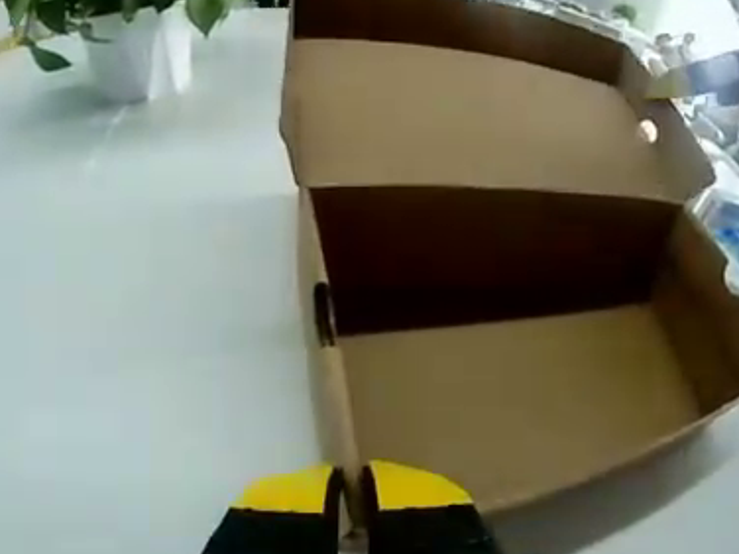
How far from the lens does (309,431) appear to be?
0.675ft

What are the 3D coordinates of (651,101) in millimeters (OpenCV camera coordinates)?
(258, -159, 289)

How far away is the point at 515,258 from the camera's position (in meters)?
0.240

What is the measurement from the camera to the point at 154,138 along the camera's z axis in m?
0.377

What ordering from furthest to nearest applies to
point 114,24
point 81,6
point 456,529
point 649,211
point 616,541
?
point 114,24
point 81,6
point 649,211
point 616,541
point 456,529

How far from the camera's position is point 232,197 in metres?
0.325

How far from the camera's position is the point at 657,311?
0.269 m

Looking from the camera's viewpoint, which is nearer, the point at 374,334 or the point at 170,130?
the point at 374,334

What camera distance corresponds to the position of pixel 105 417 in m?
0.186

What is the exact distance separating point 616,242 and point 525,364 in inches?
4.24

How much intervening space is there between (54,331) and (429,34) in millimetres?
347

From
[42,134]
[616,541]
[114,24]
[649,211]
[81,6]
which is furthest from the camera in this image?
[42,134]

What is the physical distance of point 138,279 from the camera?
0.254 metres

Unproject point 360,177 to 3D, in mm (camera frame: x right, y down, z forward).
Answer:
(-5, -53, 219)

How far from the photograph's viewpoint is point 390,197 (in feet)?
0.638

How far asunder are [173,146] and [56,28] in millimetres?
233

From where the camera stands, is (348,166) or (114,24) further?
(114,24)

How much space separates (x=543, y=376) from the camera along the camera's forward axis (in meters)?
0.226

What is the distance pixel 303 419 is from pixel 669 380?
9.92 inches

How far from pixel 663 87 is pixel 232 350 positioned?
0.396 m

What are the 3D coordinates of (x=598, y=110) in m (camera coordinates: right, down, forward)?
(0.199, -0.143, 0.298)

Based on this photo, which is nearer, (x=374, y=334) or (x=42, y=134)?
(x=374, y=334)

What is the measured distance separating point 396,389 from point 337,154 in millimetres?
131
